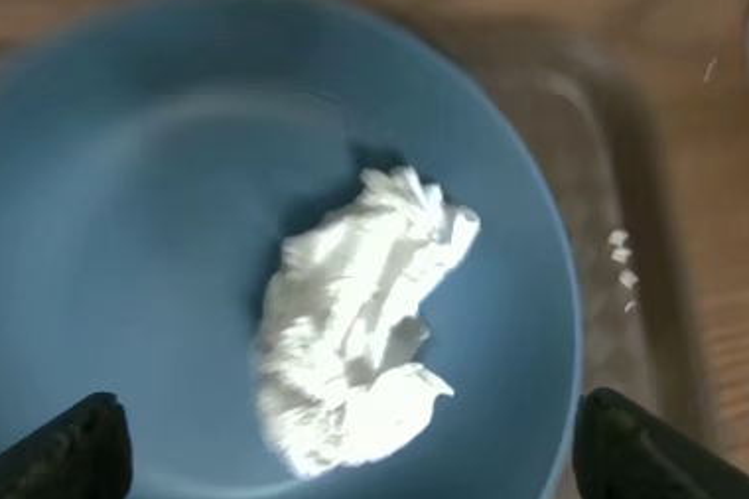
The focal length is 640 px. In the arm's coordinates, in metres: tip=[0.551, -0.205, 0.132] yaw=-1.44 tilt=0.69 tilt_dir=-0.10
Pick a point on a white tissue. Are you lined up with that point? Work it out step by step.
White tissue: pixel (347, 395)
Where the gripper would land, going straight down: (276, 376)
Offset right in the picture ≈ 0.021 m
Offset up in the picture ≈ -0.005 m
Picture right, in the arm's axes = (cos(yaw), sin(yaw)) = (cos(-1.44), sin(-1.44)) = (0.130, -0.991)
Picture up, in the arm's axes = (-sin(yaw), cos(yaw)) = (0.991, 0.130)
Move = offset right × picture right + offset up × picture up = 0.021 × (0.130, -0.991) + (-0.005) × (0.991, 0.130) = (-0.002, -0.021) m
New position = tip + move = (0.551, -0.205) + (-0.002, -0.021) = (0.549, -0.226) m
Distance to move = √((-0.002)² + (-0.021)²) = 0.021 m
Lined up (within 0.02 m)? 0.021 ≥ 0.02, so no
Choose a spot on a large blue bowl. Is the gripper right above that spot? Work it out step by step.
Large blue bowl: pixel (97, 194)
Where the gripper would land, going straight down: (276, 376)
Offset right in the picture ≈ -0.061 m
Offset up in the picture ≈ 0.057 m
Picture right, in the arm's axes = (cos(yaw), sin(yaw)) = (cos(-1.44), sin(-1.44)) = (0.130, -0.991)
Picture up, in the arm's axes = (-sin(yaw), cos(yaw)) = (0.991, 0.130)
Move = offset right × picture right + offset up × picture up = -0.061 × (0.130, -0.991) + 0.057 × (0.991, 0.130) = (0.049, 0.068) m
New position = tip + move = (0.551, -0.205) + (0.049, 0.068) = (0.600, -0.137) m
Distance to move = √(0.049² + 0.068²) = 0.084 m
Lined up (within 0.02 m)? 0.084 ≥ 0.02, so no
